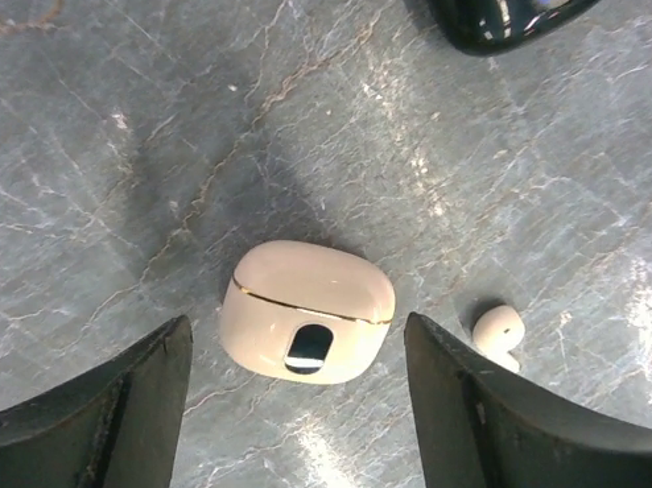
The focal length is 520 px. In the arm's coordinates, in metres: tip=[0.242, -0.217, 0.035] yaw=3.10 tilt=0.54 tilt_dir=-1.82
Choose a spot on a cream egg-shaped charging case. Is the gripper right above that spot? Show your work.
Cream egg-shaped charging case: at (306, 311)
Spot straight below the gripper: (297, 318)
Gap right in the picture ≈ 0.003 m
Gap up in the picture ≈ 0.002 m
Picture right, in the arm's axes = (cos(yaw), sin(yaw)) = (cos(3.10), sin(3.10)) = (-0.999, 0.042)
Picture up, in the arm's axes = (-sin(yaw), cos(yaw)) = (-0.042, -0.999)
Move = gap right × picture right + gap up × picture up = 0.003 × (-0.999, 0.042) + 0.002 × (-0.042, -0.999) = (-0.003, -0.002) m
Goal = tip + move = (0.242, -0.217) + (-0.003, -0.002) = (0.239, -0.219) m
Distance to move = √((-0.003)² + (-0.002)²) = 0.004 m
Lined up (within 0.02 m)? 0.004 < 0.02, so yes
